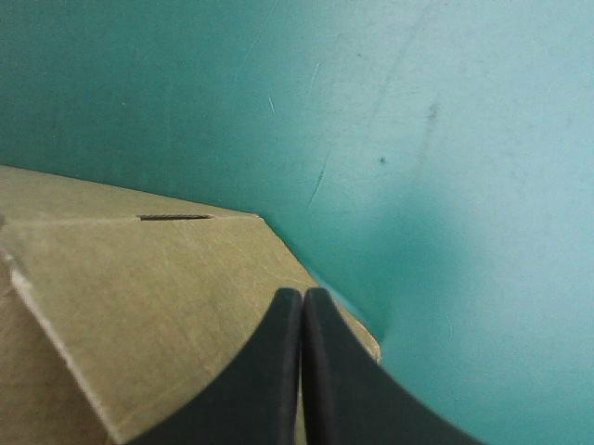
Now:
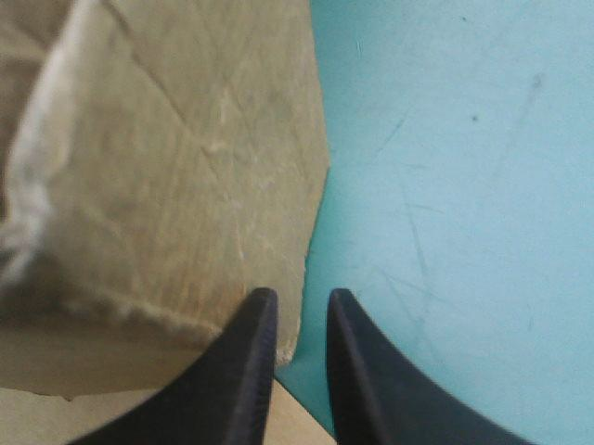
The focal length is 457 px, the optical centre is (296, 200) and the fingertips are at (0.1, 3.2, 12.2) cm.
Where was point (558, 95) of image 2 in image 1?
[452, 124]
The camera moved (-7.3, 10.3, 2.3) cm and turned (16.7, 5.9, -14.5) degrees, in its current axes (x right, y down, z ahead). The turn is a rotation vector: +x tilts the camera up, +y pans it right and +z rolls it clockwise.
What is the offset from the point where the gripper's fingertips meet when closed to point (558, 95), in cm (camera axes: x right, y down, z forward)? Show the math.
Match in image 1: (452, 124)
Lens distortion: small
Corrected for the turn = (452, 124) rotated by (-16.7, -5.9, 14.5) degrees = (399, 292)
Disparity in y = 292 - 95 = 197 px
Pixels from centre = 292 - 200 = 92 px
Depth = (focal length * move down - pixels from centre * move ahead) / disparity = (457 * 10.3 - 92 * 2.3) / 197 = (4707.1 - 211.6) / 197 = 4495.5 / 197 = 22.8 cm
Right of the camera: about 12.9 cm
Down from the camera: about -5.2 cm
From the fingertips = (right, down, depth) - fingertips = (12.9, -5.2, 22.8) - (0.1, 3.2, 12.2) = (12.8, -8.4, 10.6) cm
Between the fingers? no
